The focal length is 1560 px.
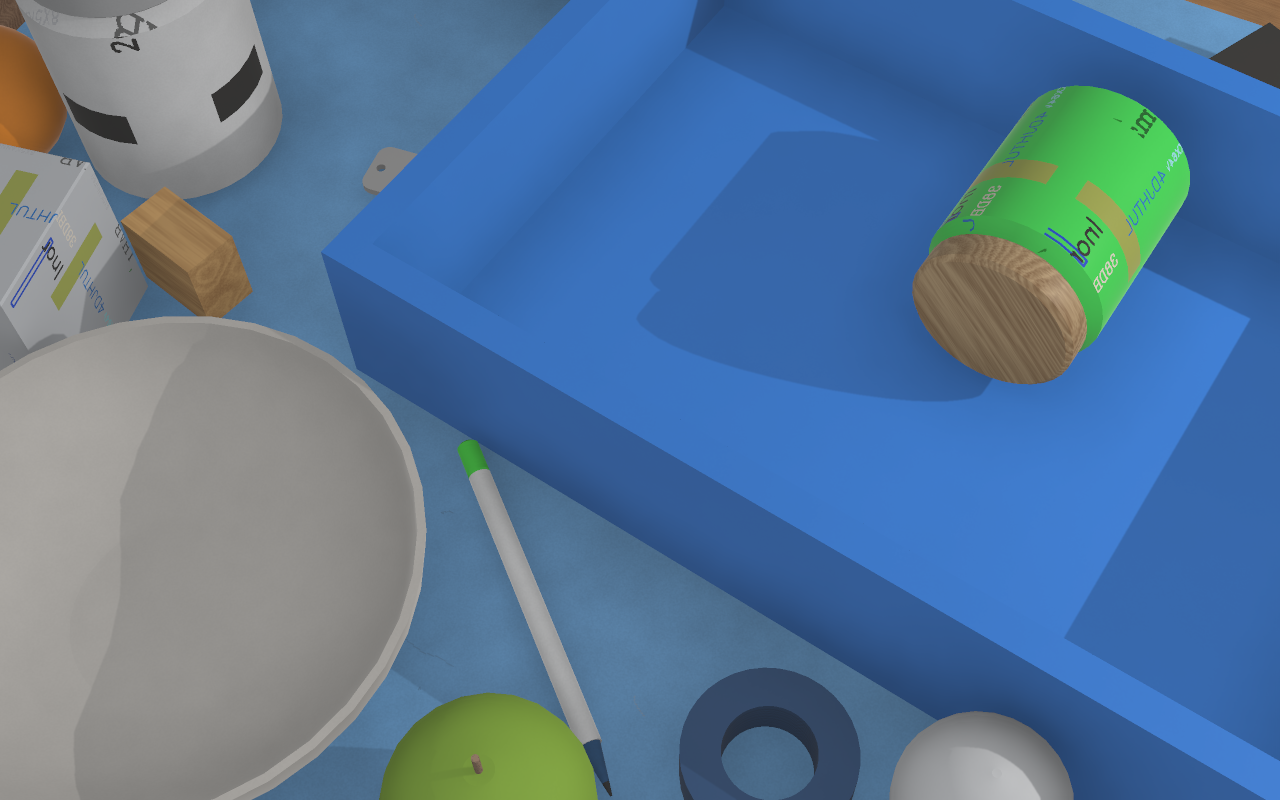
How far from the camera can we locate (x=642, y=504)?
549mm

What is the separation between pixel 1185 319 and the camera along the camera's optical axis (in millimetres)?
620

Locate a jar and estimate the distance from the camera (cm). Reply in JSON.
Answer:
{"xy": [1051, 234], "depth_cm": 55.5}

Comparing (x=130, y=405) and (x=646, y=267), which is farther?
(x=646, y=267)

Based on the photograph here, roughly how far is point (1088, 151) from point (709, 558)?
0.205m

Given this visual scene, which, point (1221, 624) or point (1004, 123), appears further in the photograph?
point (1004, 123)

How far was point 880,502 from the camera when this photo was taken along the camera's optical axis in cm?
57.8

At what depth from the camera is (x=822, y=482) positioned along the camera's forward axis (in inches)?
22.95

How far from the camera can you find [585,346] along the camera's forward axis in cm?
61.8

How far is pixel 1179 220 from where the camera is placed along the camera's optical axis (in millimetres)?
647

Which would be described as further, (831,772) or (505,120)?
(505,120)

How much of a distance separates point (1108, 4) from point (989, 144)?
0.109 metres

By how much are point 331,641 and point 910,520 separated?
213 mm

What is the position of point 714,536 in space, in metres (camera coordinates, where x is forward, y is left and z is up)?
(0.533, -0.025, -0.047)

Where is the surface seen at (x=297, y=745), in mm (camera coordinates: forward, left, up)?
(512, 112, -113)

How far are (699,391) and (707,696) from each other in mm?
132

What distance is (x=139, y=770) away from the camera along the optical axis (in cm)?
52.1

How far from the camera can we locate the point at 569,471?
0.566 metres

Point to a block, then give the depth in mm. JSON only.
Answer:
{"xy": [187, 255], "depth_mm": 603}
